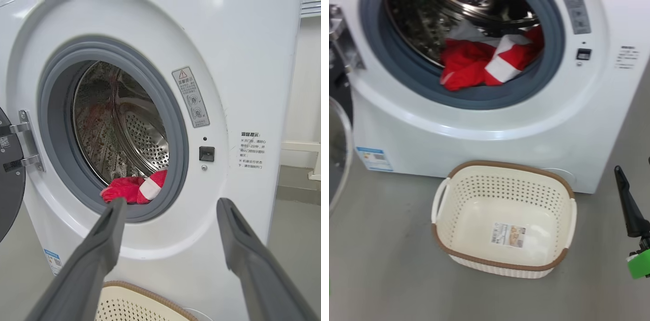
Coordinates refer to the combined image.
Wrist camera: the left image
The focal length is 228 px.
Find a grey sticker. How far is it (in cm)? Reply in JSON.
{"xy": [190, 97], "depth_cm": 31.7}
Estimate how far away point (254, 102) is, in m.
0.265
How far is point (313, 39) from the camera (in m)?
1.021
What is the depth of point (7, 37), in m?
0.407
